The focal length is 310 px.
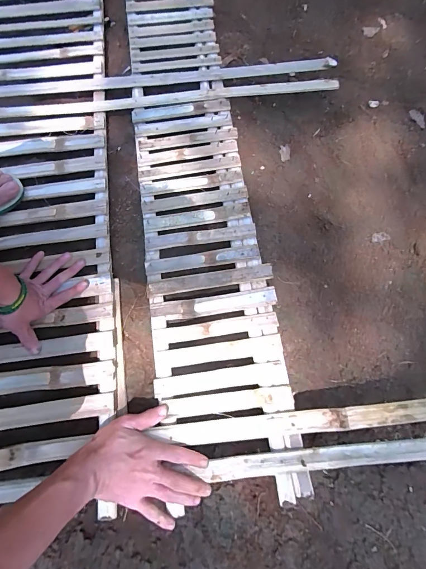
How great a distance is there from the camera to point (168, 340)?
551mm

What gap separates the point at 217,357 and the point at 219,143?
0.418m

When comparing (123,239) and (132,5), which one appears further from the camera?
(132,5)

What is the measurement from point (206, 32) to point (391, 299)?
732 millimetres

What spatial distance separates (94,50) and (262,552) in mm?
1011

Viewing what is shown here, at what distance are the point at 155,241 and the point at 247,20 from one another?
673mm

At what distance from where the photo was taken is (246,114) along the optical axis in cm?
67.3

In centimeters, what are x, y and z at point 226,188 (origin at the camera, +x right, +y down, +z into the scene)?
(2.5, -20.1, 59.9)

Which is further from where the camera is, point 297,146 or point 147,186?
point 297,146

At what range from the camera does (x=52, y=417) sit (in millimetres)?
523

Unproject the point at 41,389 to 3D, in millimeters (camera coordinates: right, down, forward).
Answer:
(-281, 158, 531)

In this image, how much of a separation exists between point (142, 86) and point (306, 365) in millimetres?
673

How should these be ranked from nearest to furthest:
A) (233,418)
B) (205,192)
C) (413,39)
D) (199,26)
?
(233,418), (205,192), (199,26), (413,39)

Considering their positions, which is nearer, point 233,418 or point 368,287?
point 233,418

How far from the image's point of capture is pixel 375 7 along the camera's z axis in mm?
757

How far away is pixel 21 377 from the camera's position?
1.746 feet

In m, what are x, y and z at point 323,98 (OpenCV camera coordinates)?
(0.270, -0.463, 0.704)

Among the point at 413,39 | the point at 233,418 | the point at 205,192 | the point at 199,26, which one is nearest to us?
the point at 233,418

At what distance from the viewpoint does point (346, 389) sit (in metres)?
0.605

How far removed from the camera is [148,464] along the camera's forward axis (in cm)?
49.3

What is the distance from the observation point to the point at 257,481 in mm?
560

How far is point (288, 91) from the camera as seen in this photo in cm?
63.8

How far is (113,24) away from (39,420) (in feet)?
2.988
